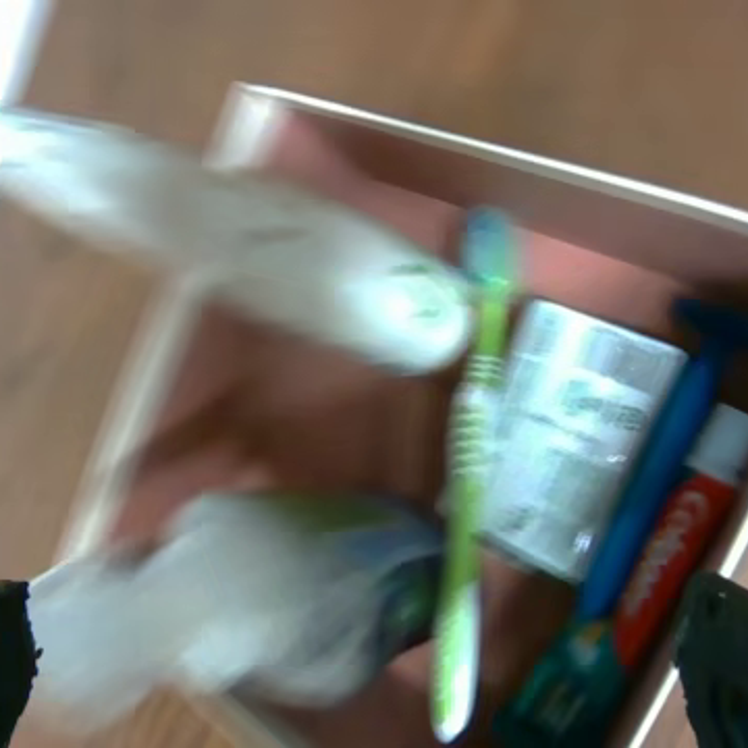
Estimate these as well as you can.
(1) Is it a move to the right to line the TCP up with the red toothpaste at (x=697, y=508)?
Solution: Yes
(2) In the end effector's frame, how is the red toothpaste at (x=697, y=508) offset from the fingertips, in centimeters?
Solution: Right 11.4 cm; down 5.9 cm; forward 10.2 cm
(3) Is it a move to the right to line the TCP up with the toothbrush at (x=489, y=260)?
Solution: Yes
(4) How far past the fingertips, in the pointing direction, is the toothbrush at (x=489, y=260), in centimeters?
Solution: About 17.3 cm
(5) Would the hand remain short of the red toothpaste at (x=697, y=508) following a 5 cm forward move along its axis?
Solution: Yes
